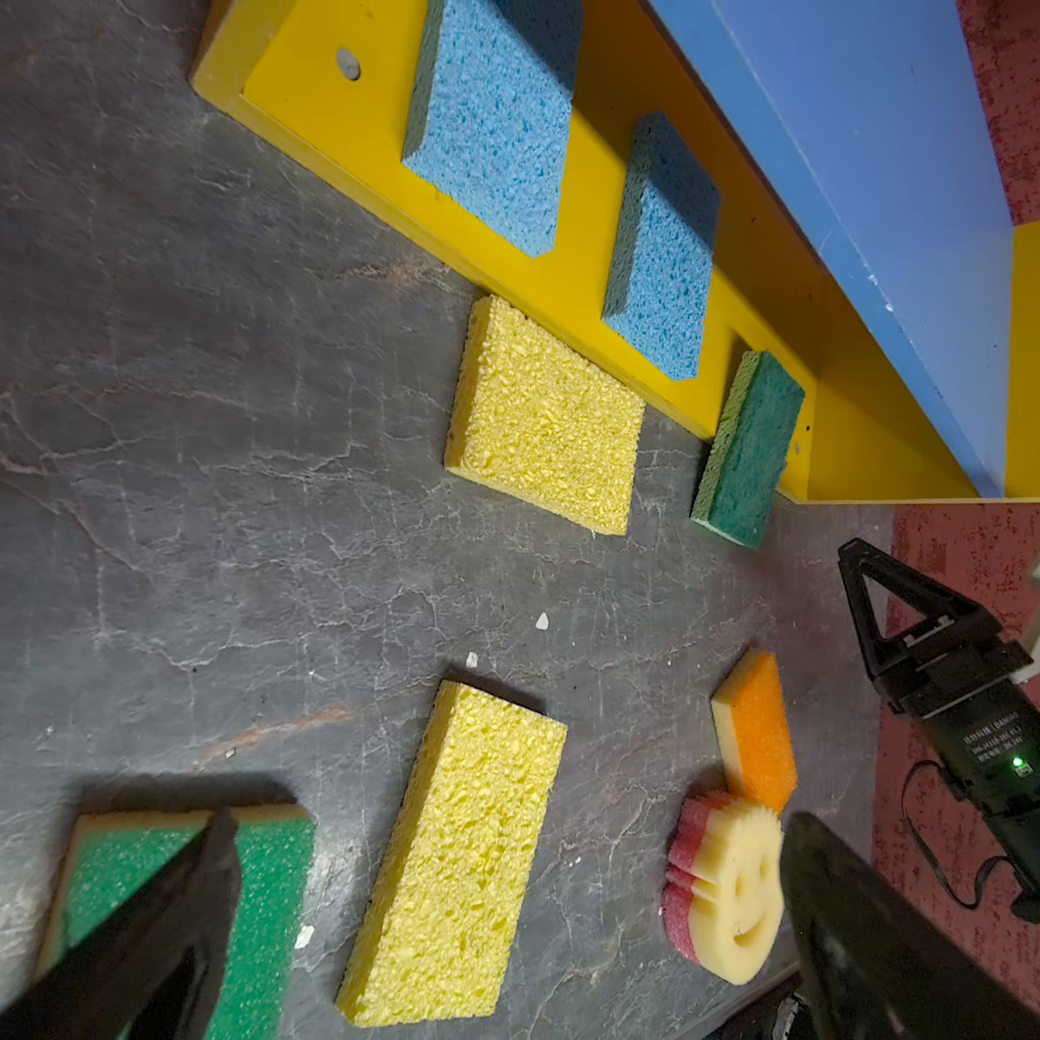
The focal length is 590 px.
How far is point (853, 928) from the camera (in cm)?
7.6
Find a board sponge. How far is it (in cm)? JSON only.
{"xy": [438, 929], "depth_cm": 24.0}
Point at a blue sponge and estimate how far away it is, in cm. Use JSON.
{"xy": [502, 48], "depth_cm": 24.9}
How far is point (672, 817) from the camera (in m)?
0.38
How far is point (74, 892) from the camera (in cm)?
15.5
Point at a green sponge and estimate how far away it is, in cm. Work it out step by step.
Pixel: (762, 406)
Opposite edges: (724, 535), (777, 362)
Size in pixels = √((777 − 724)² + (535 − 362)²) = 181 px
Actual size ≈ 13.0 cm
Distance = focal length × actual size / size in pixels = 590 × 13.0 / 181 = 42.4 cm
